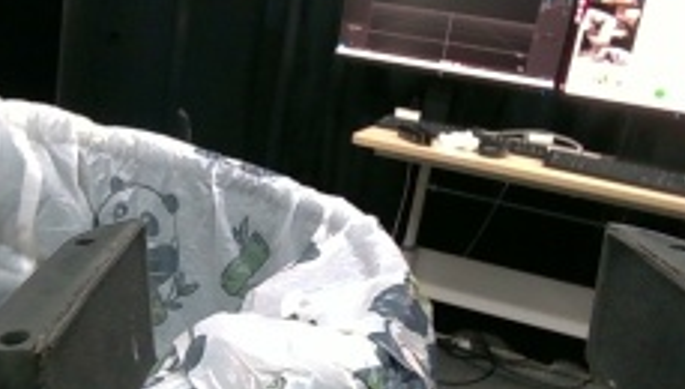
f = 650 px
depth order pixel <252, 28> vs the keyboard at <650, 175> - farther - pixel <252, 28>
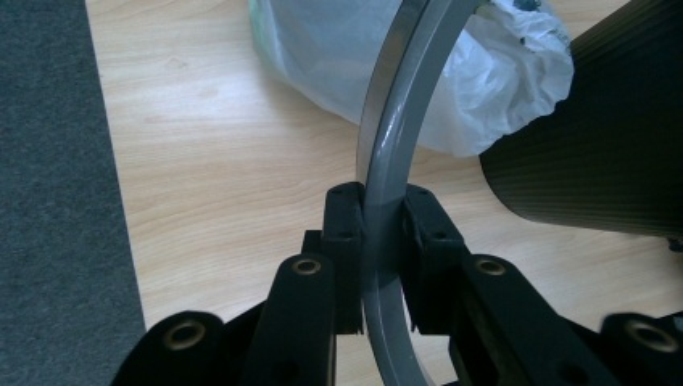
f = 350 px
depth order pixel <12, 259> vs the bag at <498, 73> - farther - pixel <12, 259>
